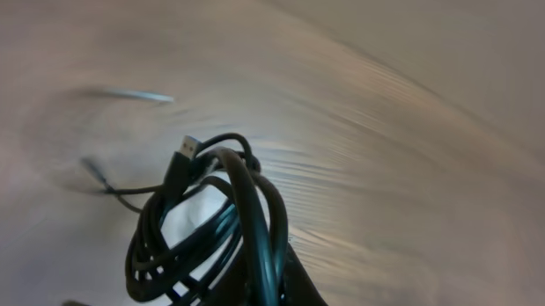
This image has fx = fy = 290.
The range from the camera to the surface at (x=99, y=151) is 35.5 cm.
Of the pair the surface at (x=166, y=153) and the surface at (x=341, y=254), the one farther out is the surface at (x=341, y=254).
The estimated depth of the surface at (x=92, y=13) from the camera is 38.5 cm.
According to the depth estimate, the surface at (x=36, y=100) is 33.9 cm from the camera.
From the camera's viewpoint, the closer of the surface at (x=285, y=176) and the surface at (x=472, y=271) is the surface at (x=285, y=176).
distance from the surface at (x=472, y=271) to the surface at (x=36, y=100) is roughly 79.4 cm
